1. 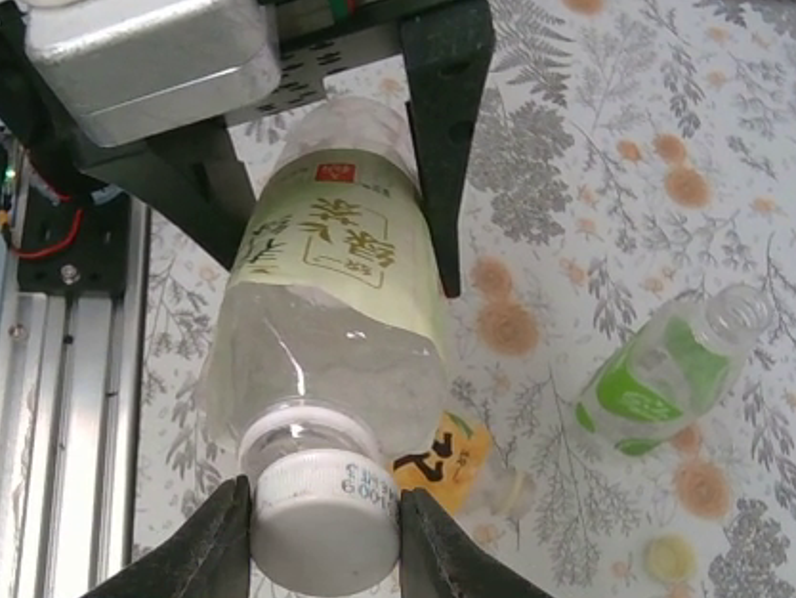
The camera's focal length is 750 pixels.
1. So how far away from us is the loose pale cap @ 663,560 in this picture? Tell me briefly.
Roughly 490 mm from the viewpoint.
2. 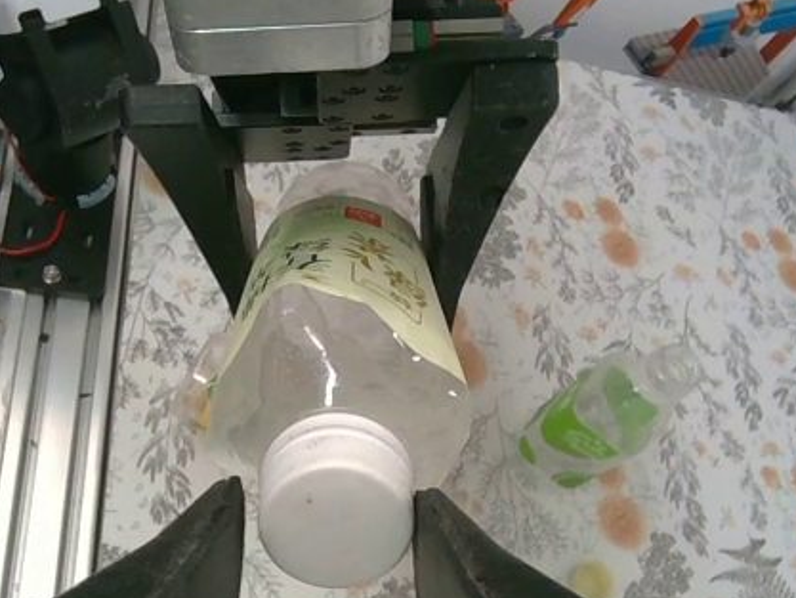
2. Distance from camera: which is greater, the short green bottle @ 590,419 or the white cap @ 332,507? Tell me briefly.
The short green bottle is further.
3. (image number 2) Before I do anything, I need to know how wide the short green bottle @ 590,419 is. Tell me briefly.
It's about 61 mm across.
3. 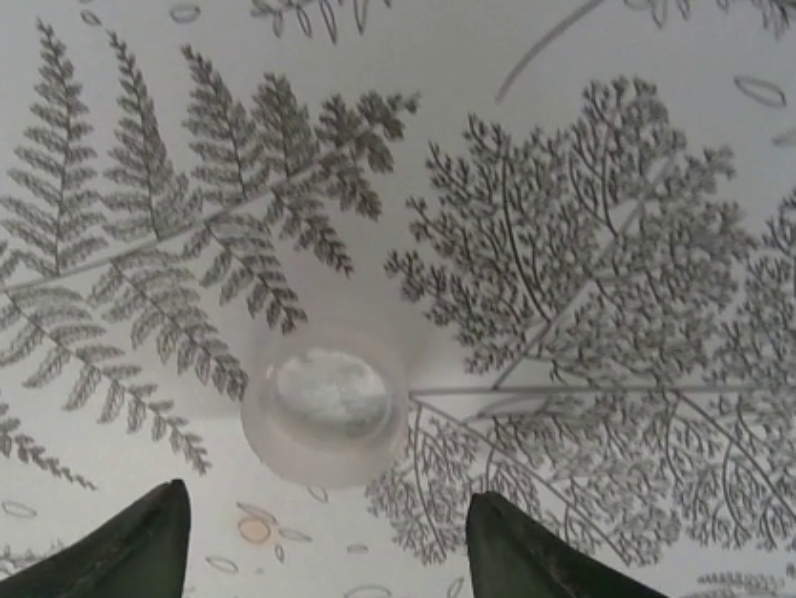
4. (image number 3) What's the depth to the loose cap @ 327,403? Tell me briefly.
Estimated at 158 mm.
